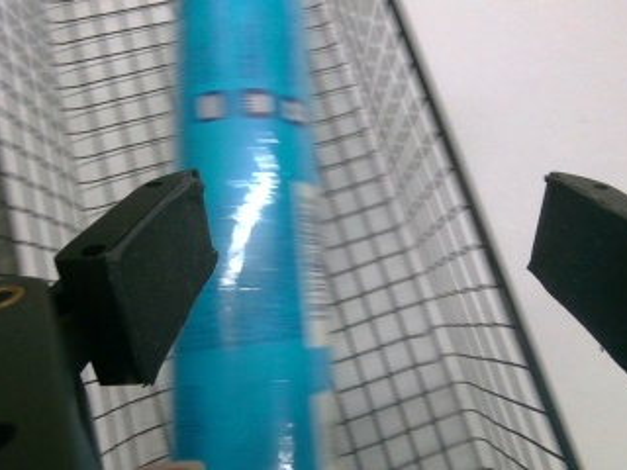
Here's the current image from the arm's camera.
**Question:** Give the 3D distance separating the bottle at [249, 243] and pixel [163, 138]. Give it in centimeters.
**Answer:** Around 11.5 centimeters.

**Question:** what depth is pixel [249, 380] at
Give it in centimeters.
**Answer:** Close to 12.2 centimeters.

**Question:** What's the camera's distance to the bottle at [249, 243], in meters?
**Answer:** About 0.133 meters.

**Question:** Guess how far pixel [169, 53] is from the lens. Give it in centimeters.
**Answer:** 23.1 centimeters from the camera.

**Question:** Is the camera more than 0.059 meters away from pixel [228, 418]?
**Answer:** Yes.

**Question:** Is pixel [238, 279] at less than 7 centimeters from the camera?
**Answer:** No.

